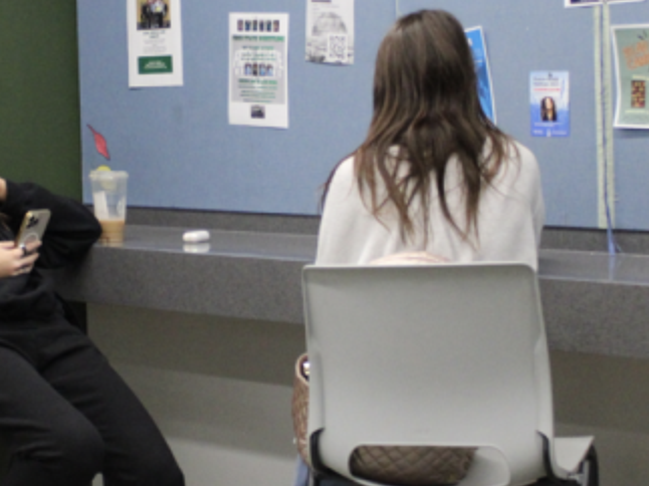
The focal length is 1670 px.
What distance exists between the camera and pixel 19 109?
165 inches

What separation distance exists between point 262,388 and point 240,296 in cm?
51

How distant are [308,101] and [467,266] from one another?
1.34 m

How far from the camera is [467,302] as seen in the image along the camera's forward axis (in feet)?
8.51

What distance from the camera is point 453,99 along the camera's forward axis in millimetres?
2933

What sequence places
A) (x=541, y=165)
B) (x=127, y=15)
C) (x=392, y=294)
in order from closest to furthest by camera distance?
1. (x=392, y=294)
2. (x=541, y=165)
3. (x=127, y=15)

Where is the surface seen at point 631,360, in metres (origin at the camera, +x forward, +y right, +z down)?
(3.29, 0.59, 0.22)

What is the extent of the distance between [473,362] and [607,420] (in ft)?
2.64

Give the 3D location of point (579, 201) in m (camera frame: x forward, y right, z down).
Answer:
(3.41, 0.51, -0.08)

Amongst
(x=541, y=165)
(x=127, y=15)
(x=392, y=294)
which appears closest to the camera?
(x=392, y=294)

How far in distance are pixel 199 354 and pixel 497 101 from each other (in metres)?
1.03

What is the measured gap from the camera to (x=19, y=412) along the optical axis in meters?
3.41

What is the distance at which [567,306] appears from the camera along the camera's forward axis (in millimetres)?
3004

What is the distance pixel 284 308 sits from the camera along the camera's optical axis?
340cm

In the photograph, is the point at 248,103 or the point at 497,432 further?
the point at 248,103

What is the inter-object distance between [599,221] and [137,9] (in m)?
1.40

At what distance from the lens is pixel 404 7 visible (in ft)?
11.9

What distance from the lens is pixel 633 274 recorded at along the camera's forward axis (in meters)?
3.08

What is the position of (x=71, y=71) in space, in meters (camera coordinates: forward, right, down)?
(4.32, -0.66, -0.45)

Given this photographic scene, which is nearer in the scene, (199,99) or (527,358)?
(527,358)

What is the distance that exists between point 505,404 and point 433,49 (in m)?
0.66

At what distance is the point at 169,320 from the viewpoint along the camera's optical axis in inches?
162

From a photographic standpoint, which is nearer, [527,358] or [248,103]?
[527,358]
